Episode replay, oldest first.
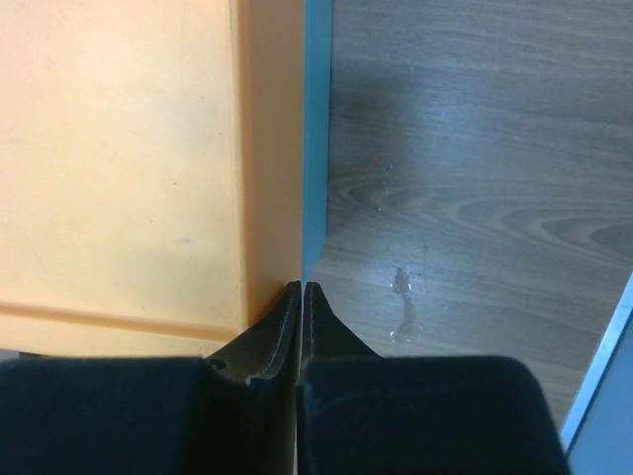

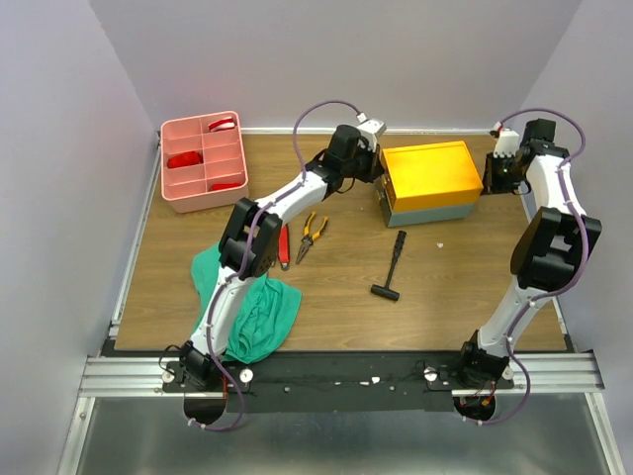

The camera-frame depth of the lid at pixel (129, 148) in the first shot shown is 102 mm.
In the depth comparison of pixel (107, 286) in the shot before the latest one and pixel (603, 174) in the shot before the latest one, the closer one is pixel (107, 286) in the shot before the latest one.
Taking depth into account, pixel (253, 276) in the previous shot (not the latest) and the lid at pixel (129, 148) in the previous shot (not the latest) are 47 mm apart.
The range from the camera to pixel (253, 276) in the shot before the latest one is 110 mm.
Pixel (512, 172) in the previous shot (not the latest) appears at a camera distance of 222 mm.
